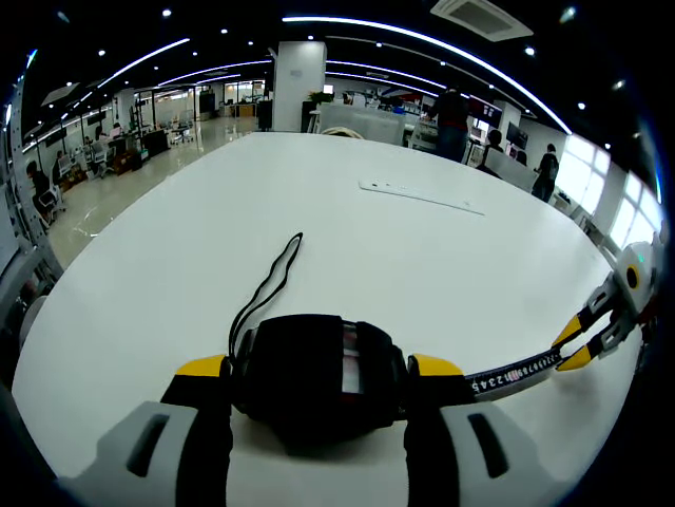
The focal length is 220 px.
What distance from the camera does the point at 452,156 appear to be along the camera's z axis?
2.189 metres

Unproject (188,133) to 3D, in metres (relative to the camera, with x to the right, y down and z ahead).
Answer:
(-3.382, -2.973, 4.010)

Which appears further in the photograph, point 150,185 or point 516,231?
point 150,185

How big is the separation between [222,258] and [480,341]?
277 millimetres

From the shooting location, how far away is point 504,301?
20.9cm

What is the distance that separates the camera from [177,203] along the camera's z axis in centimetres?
30.6

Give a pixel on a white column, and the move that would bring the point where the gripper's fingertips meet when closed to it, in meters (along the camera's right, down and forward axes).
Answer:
(299,71), offset (-0.677, -4.345, 3.701)

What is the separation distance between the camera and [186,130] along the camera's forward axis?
3.965 meters

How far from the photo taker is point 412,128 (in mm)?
2574

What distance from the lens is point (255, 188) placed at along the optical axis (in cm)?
35.9

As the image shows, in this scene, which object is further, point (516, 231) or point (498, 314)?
point (516, 231)

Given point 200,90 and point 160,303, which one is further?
point 200,90

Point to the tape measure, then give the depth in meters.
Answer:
(315,375), 0.066 meters

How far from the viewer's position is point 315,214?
306 mm

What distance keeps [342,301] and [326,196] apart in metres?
0.211

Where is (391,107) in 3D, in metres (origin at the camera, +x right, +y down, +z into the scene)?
(1.561, -3.656, 4.420)

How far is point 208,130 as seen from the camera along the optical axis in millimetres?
4277

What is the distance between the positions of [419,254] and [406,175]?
333 mm

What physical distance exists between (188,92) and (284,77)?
2675mm
